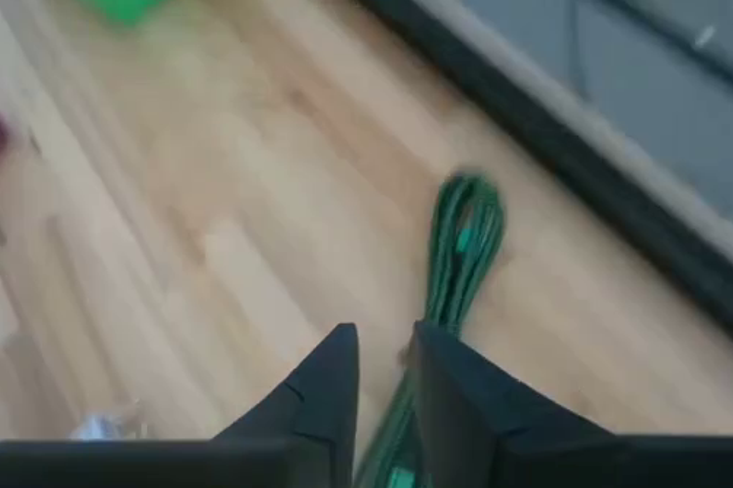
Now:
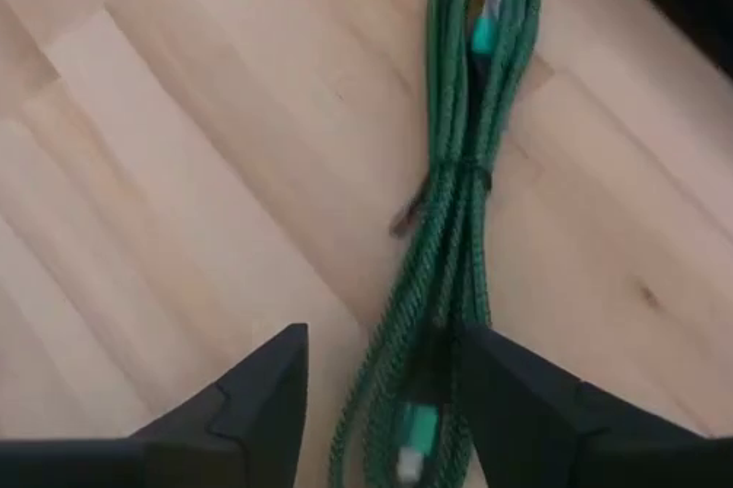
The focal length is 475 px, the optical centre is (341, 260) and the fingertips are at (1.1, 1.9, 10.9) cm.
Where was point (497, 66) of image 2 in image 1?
[469, 261]
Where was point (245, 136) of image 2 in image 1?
[319, 302]
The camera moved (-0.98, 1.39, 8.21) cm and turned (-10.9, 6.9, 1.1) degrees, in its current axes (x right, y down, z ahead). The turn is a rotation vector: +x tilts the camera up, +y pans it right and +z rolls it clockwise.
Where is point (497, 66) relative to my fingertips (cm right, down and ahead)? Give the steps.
In image 1: (469, 261)
Lens distortion: small
Corrected for the turn = (469, 261) rotated by (10.9, -6.9, -1.1) degrees = (410, 169)
Parallax in y = 169 - 66 = 103 px
Pixels from centre = 169 - 260 = -91 px
Depth = (focal length * move down - pixels from centre * move ahead) / parallax = (475 * 1.39 - (-91) * 8.21) / 103 = (660.25 - (-747.11)) / 103 = 1407.36 / 103 = 13.7 cm
Right of the camera = (x - centre x) * depth / focal length = (497 - 341) * 13.7 / 475 = 4.5 cm
Down from the camera = (y - centre y) * depth / focal length = (66 - 260) * 13.7 / 475 = -5.6 cm
Offset = (right, down, depth) - fingertips = (4.5, -5.6, 13.7) - (1.1, 1.9, 10.9) = (3.4, -7.5, 2.8) cm
Would the fingertips close on that exact spot? no
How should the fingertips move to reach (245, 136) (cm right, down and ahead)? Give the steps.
In image 1: (319, 302)
Lens distortion: small
Corrected for the turn = (319, 302) rotated by (10.9, -6.9, -1.1) degrees = (261, 212)
Parallax in y = 212 - 136 = 76 px
Pixels from centre = 212 - 260 = -48 px
Depth = (focal length * move down - pixels from centre * move ahead) / parallax = (475 * 1.39 - (-48) * 8.21) / 76 = (660.25 - (-394.08)) / 76 = 1054.33 / 76 = 13.9 cm
Right of the camera = (x - centre x) * depth / focal length = (245 - 341) * 13.9 / 475 = -2.8 cm
Down from the camera = (y - centre y) * depth / focal length = (136 - 260) * 13.9 / 475 = -3.6 cm
Offset = (right, down, depth) - fingertips = (-2.8, -3.6, 13.9) - (1.1, 1.9, 10.9) = (-3.9, -5.5, 3.0) cm
Would the fingertips close on that exact spot? no
